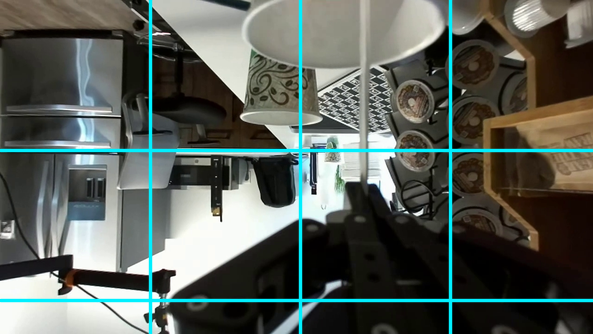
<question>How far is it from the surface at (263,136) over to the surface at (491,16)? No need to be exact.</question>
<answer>105 in</answer>
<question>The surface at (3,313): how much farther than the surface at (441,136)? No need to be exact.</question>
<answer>98 in</answer>
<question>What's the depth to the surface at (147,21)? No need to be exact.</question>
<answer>85 in</answer>
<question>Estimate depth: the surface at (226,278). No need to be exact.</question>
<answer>4 in</answer>
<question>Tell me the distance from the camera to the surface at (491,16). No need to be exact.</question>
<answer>10 in</answer>
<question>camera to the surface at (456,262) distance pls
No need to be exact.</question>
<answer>4 in</answer>
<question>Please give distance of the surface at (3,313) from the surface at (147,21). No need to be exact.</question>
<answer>108 in</answer>
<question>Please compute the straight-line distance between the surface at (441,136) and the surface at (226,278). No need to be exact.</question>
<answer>14 in</answer>
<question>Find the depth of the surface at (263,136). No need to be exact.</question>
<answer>113 in</answer>
